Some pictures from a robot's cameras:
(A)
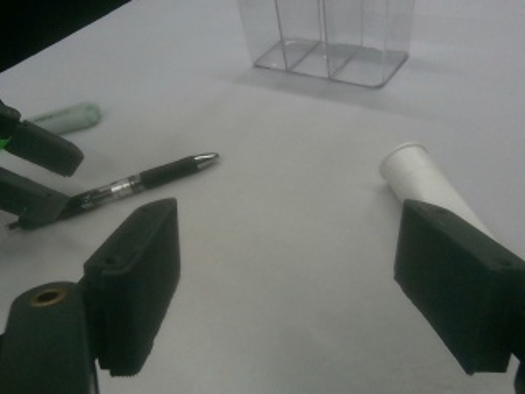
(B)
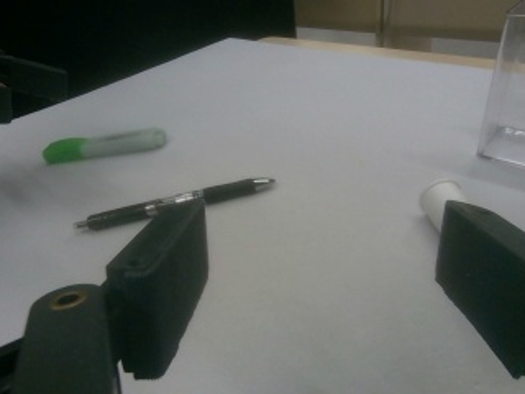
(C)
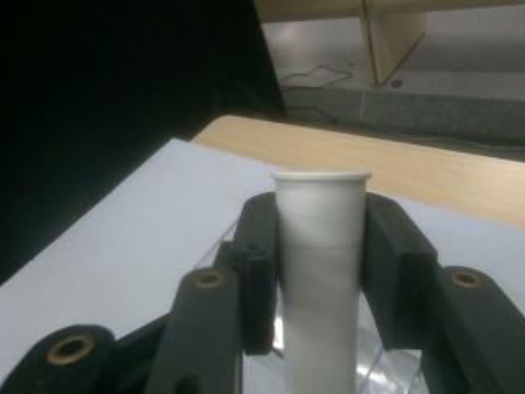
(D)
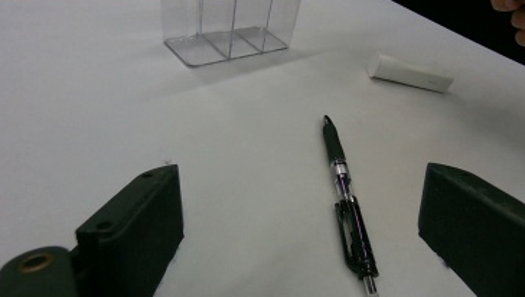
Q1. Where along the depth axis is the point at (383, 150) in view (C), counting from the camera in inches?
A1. 16.3 inches from the camera.

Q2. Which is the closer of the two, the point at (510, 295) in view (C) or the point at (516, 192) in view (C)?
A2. It's the point at (510, 295) in view (C).

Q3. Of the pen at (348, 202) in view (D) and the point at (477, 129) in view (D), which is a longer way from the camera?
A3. The point at (477, 129) in view (D).

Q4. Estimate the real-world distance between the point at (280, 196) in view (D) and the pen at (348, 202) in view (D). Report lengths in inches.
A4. It's about 1.7 inches.

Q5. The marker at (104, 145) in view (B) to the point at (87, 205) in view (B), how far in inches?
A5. Best guess: 3.4 inches.

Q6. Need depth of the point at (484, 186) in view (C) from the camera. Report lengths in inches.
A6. 12.8 inches, roughly.

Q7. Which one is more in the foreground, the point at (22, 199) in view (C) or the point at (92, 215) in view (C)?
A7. Pretty sure it's the point at (92, 215) in view (C).

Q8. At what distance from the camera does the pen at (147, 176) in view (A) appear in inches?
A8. Depth: 9.4 inches.

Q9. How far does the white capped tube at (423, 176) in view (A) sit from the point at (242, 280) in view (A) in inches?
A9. About 4.1 inches.

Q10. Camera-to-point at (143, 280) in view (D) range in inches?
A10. Its depth is about 2.9 inches.

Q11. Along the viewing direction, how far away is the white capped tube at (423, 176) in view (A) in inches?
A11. Estimated at 6.9 inches.

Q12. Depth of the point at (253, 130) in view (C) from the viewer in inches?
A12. Roughly 21.4 inches.

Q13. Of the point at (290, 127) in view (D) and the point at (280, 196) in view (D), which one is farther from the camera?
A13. I think the point at (290, 127) in view (D).

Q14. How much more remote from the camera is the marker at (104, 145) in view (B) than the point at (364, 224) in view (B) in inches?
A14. 5.3 inches, approximately.

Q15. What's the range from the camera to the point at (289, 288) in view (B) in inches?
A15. It's 7.9 inches away.

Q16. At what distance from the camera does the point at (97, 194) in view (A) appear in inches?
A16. 9.4 inches, roughly.

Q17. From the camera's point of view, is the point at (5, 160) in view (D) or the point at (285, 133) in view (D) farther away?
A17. The point at (285, 133) in view (D), I'd say.

